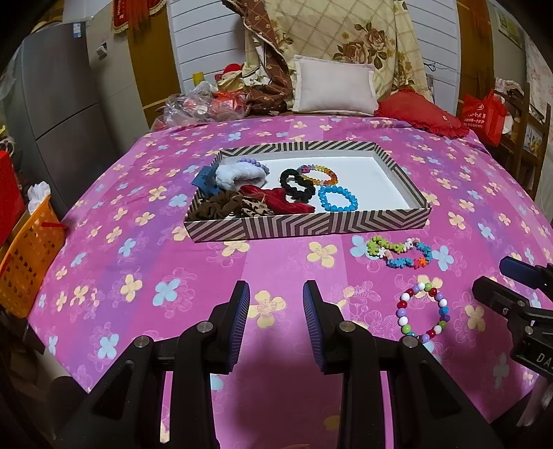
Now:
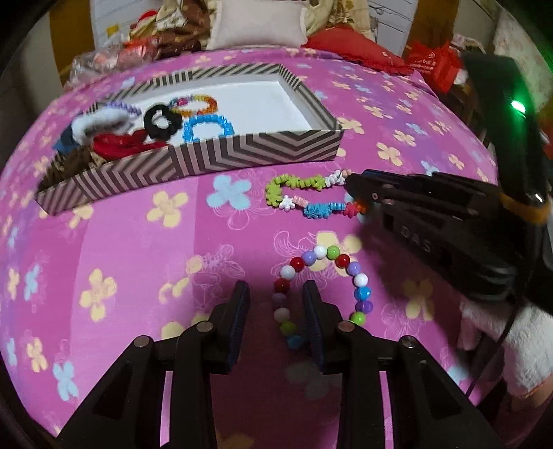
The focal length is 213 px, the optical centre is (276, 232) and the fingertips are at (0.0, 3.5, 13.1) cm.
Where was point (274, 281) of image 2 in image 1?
[397, 303]
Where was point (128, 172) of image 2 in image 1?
[293, 224]
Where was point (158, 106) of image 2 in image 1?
[290, 171]
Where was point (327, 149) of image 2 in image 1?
[420, 221]
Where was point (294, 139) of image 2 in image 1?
[404, 214]
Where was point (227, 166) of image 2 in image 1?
[360, 229]
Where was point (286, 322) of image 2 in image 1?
[405, 325]
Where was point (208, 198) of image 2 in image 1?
[351, 250]
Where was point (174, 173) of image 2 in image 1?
[325, 230]
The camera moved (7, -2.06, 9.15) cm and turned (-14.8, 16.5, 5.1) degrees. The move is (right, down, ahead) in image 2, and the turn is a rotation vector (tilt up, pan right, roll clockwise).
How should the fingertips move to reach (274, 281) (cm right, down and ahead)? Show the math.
Match in image 1: (397, 303)
Lens distortion: too large to triangulate
Depth ≈ 13.0 cm
Right of the camera = (x − centre x) × depth / focal length = (274 − 276) × 13.0 / 213 = -0.1 cm
Down from the camera = (y − centre y) × depth / focal length = (281 − 232) × 13.0 / 213 = 3.0 cm
Offset = (right, down, depth) − fingertips = (-0.1, 3.0, 13.0) − (0.0, 3.5, 13.1) = (-0.1, -0.5, -0.1) cm
Would closing now pinch that exact spot? yes
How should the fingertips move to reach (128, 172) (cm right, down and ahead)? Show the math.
Match in image 1: (293, 224)
Lens distortion: too large to triangulate
Depth ≈ 14.2 cm
Right of the camera ≈ -12.5 cm
Down from the camera ≈ -5.0 cm
Offset = (right, down, depth) − fingertips = (-12.5, -5.0, 14.2) − (0.0, 3.5, 13.1) = (-12.5, -8.5, 1.1) cm
Would closing now pinch that exact spot? no
